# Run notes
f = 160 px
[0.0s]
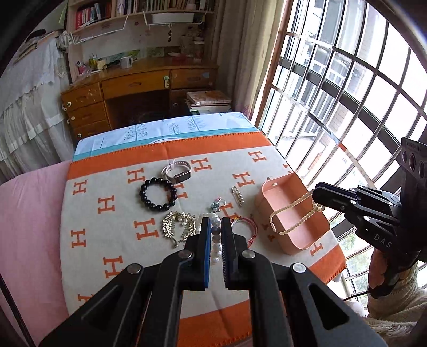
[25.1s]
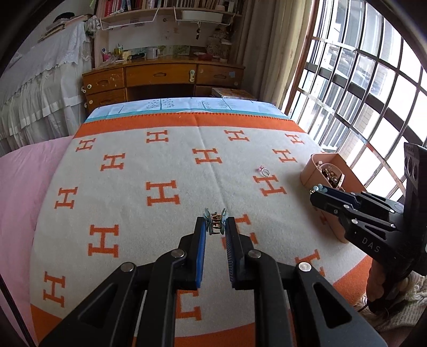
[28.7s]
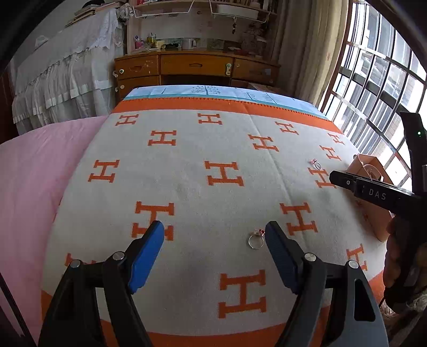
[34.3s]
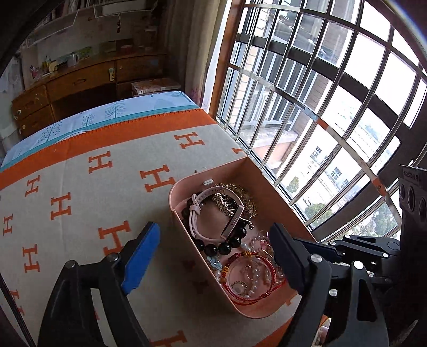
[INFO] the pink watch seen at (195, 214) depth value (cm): 18.2
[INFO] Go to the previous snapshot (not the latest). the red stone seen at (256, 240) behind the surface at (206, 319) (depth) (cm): 5.5
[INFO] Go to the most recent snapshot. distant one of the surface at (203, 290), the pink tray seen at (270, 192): pink tray seen at (270, 192)
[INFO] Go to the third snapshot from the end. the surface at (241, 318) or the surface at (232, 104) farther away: surface at (232, 104)
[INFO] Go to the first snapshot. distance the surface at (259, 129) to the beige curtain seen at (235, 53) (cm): 57.0
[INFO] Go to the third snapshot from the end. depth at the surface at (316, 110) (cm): 73.4
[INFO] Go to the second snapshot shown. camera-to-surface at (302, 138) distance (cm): 41.1
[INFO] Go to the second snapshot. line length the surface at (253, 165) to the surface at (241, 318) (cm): 24.7
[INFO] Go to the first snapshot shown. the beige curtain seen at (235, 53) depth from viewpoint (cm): 79.6
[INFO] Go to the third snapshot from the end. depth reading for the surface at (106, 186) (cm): 21.9
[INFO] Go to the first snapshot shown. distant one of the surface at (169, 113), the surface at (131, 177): surface at (169, 113)
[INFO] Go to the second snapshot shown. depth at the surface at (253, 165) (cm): 29.5
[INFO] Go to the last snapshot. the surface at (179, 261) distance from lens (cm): 17.2
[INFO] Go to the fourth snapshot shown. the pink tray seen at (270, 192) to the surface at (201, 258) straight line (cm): 12.9
